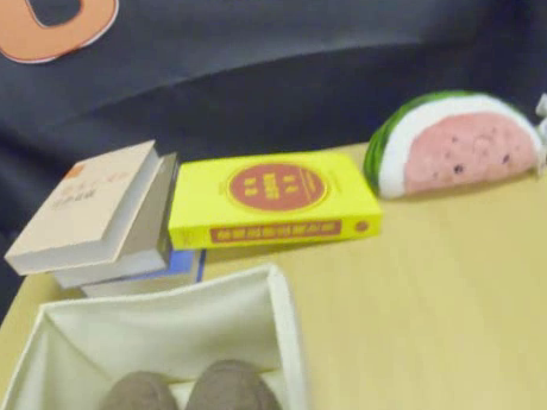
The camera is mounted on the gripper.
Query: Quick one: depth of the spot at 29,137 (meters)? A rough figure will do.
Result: 0.74 meters.
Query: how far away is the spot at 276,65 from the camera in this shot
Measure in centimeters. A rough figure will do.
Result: 73 centimeters.
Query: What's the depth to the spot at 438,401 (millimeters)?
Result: 278 millimeters.
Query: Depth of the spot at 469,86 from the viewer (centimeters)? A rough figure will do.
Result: 75 centimeters.
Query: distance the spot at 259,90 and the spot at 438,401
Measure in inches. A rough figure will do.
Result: 27 inches.
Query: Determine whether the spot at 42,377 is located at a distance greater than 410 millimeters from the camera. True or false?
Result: False.
